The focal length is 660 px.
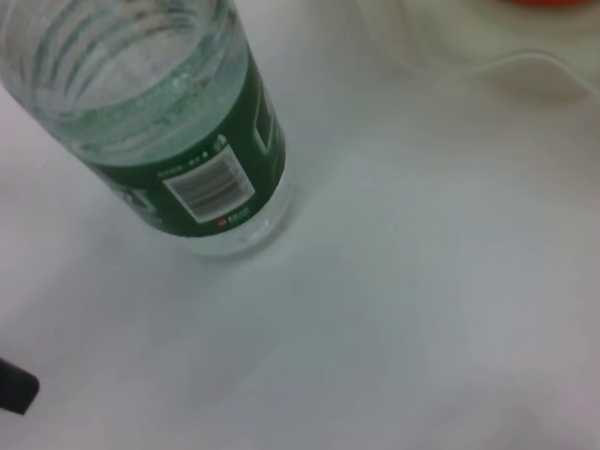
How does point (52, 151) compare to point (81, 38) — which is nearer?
point (81, 38)

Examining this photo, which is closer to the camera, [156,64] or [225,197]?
[156,64]

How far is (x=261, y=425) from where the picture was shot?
22.3 centimetres

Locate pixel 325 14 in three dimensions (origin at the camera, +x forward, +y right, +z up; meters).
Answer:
(0.286, 0.011, 0.090)

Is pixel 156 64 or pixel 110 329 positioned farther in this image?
pixel 110 329

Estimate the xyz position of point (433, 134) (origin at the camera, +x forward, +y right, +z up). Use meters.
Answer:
(0.255, 0.051, 0.035)

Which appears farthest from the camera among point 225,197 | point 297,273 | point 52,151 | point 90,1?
point 52,151

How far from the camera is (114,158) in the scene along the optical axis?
174mm

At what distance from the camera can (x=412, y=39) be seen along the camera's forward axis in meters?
0.273

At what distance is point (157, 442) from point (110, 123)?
117mm

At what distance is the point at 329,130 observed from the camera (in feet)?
0.864

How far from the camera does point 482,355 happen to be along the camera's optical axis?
0.720 ft

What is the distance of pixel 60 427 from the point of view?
23.5 centimetres

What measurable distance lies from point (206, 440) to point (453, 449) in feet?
0.267

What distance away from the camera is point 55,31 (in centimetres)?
15.0

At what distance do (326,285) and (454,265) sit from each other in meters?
0.046

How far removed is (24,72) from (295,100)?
0.131 metres

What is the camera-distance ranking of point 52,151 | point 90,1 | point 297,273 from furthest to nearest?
point 52,151 > point 297,273 > point 90,1

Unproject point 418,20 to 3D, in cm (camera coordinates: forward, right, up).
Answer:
(27.2, 4.9, 8.4)

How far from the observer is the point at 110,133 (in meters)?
0.166

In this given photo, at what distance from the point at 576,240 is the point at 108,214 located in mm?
176

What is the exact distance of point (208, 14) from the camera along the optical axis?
158 mm
